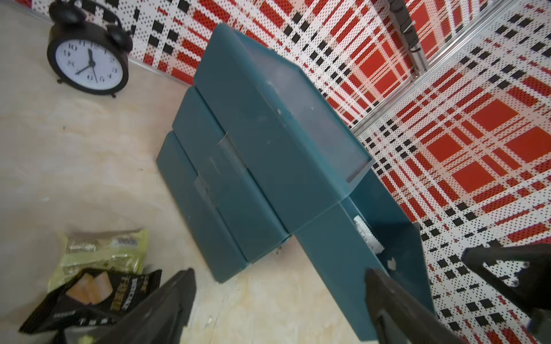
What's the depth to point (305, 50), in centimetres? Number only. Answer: 56.9
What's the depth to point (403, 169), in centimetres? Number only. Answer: 73.0
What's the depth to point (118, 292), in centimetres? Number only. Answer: 18.6
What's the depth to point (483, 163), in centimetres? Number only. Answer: 57.6
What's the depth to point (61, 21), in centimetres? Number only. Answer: 25.4
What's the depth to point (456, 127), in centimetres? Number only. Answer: 63.9
